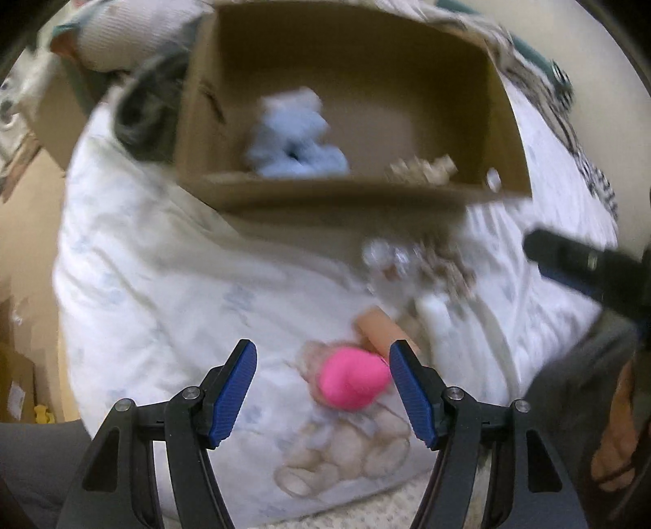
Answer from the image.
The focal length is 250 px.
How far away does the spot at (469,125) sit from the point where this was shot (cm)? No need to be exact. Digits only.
22
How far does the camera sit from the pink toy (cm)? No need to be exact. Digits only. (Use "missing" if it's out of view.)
15
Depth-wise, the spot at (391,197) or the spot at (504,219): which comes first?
spot at (391,197)
